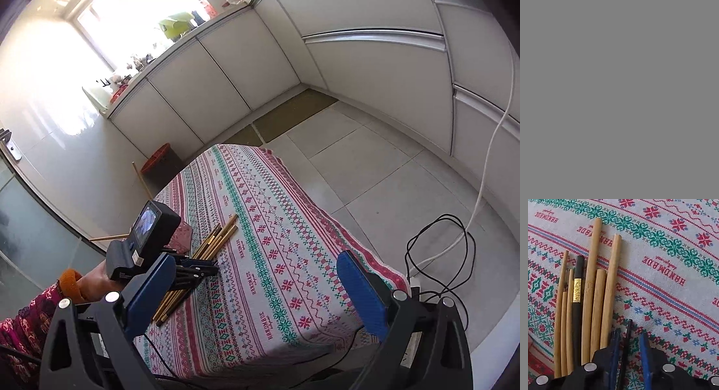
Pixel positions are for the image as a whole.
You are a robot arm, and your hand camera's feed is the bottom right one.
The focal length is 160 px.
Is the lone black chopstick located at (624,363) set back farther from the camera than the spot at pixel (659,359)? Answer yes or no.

Yes

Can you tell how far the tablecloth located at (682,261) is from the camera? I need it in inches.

I'd say 5.1 inches.

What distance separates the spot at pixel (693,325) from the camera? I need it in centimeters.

The camera is 12.0 centimeters from the spot at pixel (693,325).

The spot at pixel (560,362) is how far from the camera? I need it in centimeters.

12.2 centimeters or so.

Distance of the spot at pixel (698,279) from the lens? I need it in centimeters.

Its depth is about 12.5 centimeters.

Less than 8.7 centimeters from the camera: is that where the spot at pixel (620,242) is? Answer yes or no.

No

